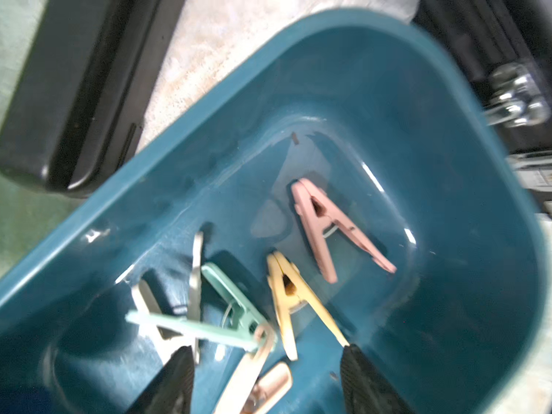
what sideways move puts the gripper in line with the clothespins at [289, 302], in mm? Leave out the unit. Count right as positive. -> 15
Find the offset of the blurred peach pin at [251, 389] from the fingertip point, expressed in the gripper frame. [mm] Leave out the unit. Count right and down and forward as positive. -> (-8, 67, 29)
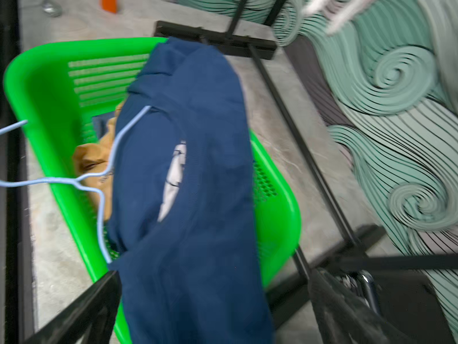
what sideways move puts the gripper in line with the navy cloth at [184, 208], in mm? Leave out the unit. Use signs: + is right. -> -29
